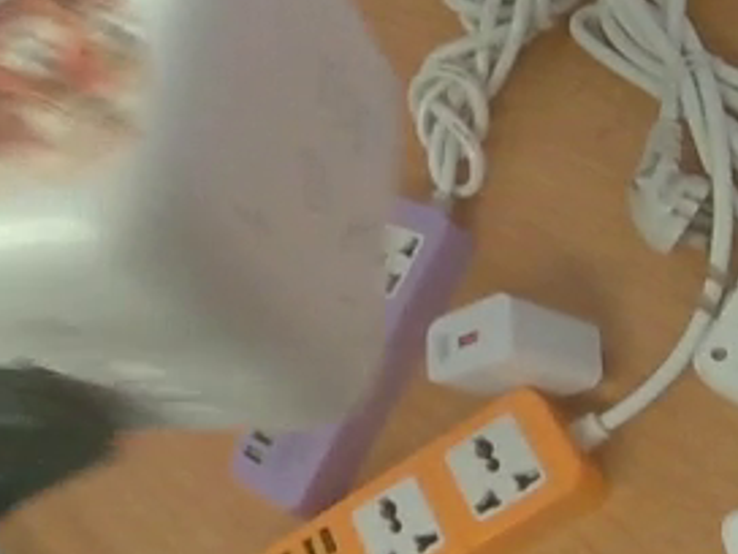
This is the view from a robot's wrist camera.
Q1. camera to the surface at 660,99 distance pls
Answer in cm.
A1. approx. 49.3 centimeters

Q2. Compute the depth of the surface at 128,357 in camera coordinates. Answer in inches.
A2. approx. 4.6 inches

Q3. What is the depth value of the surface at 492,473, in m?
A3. approx. 0.451 meters

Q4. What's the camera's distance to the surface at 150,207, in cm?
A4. approx. 9.5 centimeters

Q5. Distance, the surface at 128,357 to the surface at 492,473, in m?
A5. approx. 0.350 meters

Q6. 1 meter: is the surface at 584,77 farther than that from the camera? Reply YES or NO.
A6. NO

